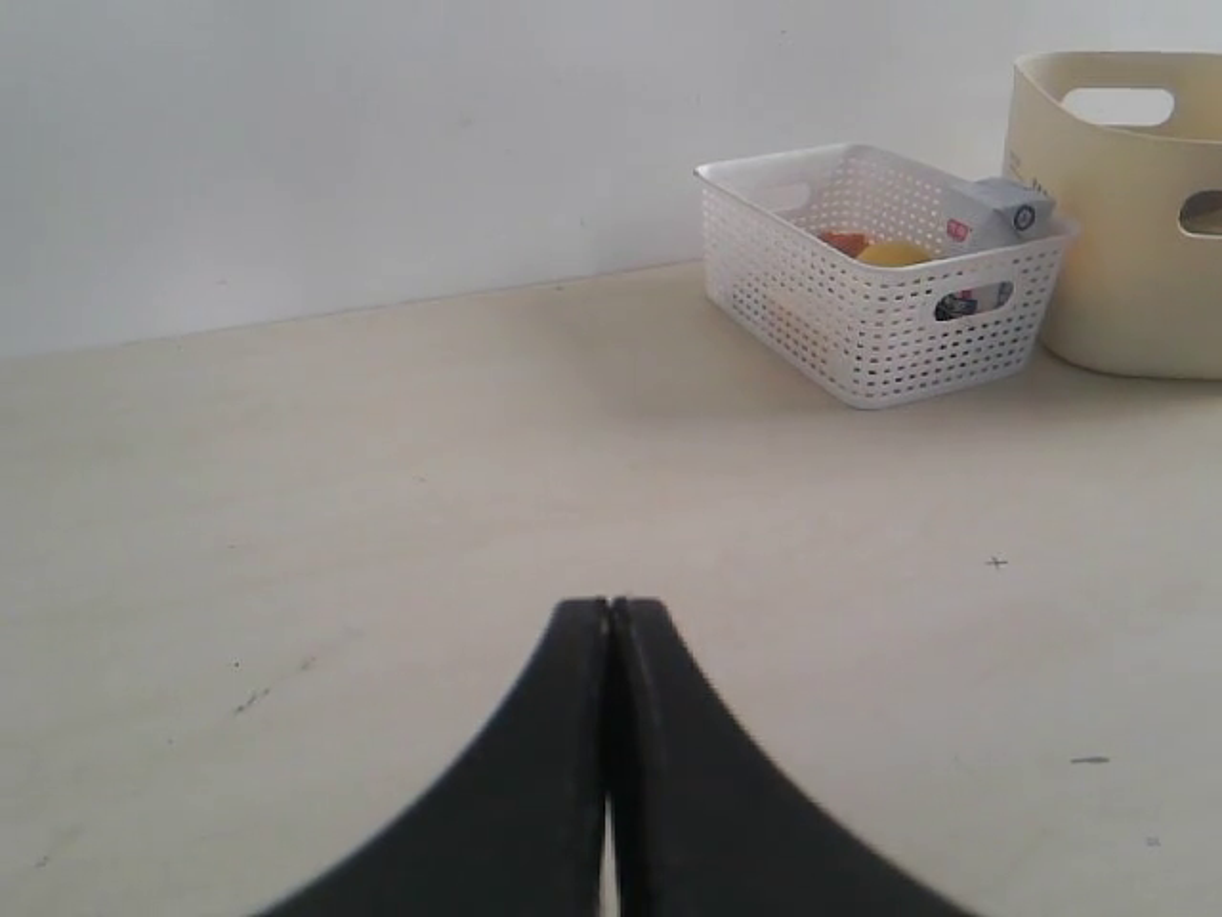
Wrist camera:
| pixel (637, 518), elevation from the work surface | 0.0 cm |
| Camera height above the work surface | 27.9 cm |
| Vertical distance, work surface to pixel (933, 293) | 7.0 cm |
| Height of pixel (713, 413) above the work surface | 0.0 cm |
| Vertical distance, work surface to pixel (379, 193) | 8.2 cm |
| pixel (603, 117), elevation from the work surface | 11.7 cm |
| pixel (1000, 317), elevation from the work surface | 4.4 cm |
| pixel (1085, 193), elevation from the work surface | 10.5 cm |
